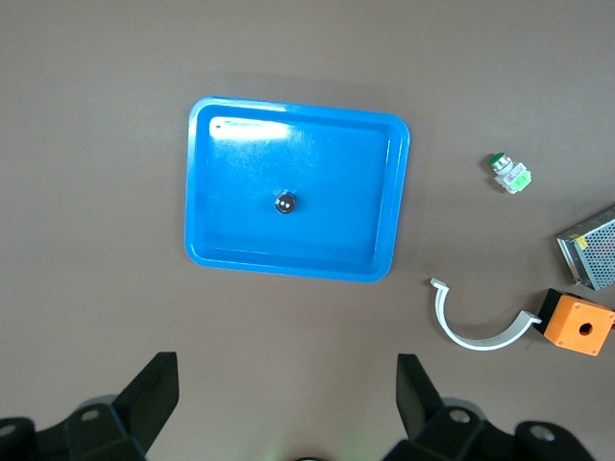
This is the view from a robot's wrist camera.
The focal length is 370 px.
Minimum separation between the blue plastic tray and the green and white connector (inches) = 5.2
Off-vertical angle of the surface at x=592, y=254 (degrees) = 87
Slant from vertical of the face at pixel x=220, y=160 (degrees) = 90
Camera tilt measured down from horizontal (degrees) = 79
